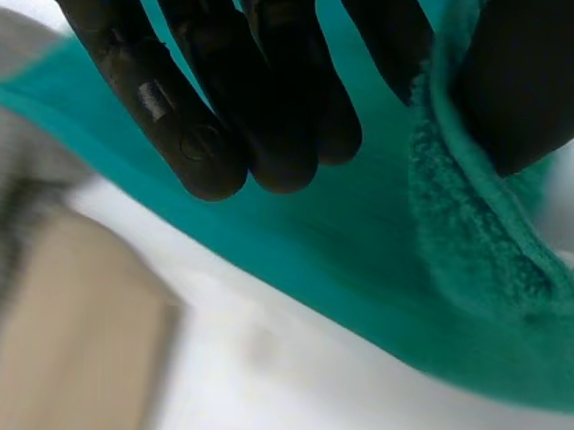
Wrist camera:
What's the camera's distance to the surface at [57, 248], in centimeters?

28.3 cm

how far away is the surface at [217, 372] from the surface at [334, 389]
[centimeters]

5.3 cm

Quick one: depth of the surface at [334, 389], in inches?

7.8 in

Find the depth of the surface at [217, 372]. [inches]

8.9 in

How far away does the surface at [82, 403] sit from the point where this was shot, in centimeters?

25.1 cm

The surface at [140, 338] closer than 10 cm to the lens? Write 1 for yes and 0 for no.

0

